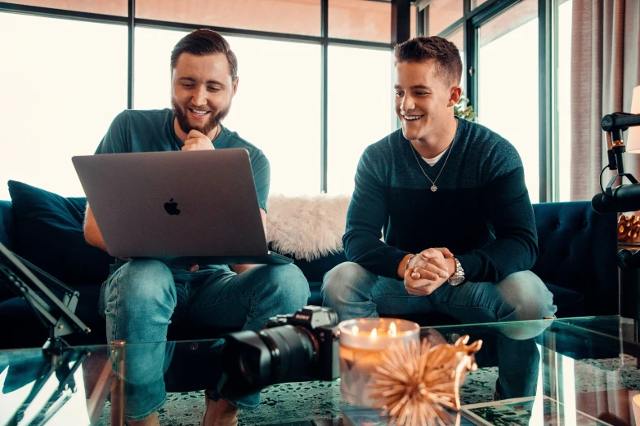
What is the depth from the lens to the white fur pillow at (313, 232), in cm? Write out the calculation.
Edge pixels: (266, 228), (345, 228)
True span parallel to the image plane: about 32.5 cm
Span in pixels = 345 - 266 = 79 px
Focal length: about 500 px
Distance = focal length * true span / span in pixels = 500 * 32.5 / 79 = 205.7 cm
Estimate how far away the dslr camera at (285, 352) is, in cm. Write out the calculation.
Edge pixels: (220, 360), (338, 338)
True span parallel to the image plane: about 14.2 cm
Span in pixels = sqrt((338 - 220)^2 + (360 - 338)^2) = 120 px
Distance = focal length * true span / span in pixels = 500 * 14.2 / 120 = 59.2 cm
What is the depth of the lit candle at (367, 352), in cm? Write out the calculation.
Edge pixels: (371, 318), (371, 407)
True span parallel to the image plane: about 10.1 cm
Span in pixels = 407 - 318 = 89 px
Distance = focal length * true span / span in pixels = 500 * 10.1 / 89 = 56.7 cm
